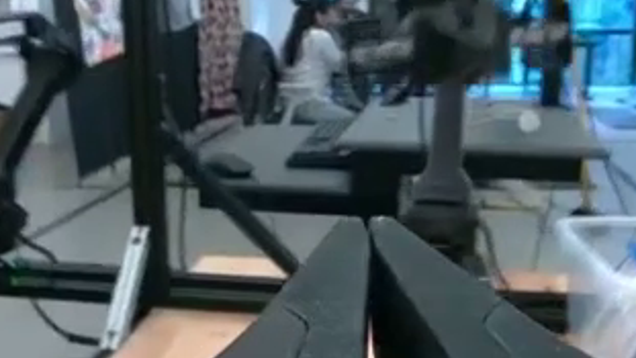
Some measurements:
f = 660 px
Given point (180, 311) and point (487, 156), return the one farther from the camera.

Point (487, 156).

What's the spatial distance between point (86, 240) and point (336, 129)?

2.541 m.

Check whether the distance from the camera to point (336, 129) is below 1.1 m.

No.

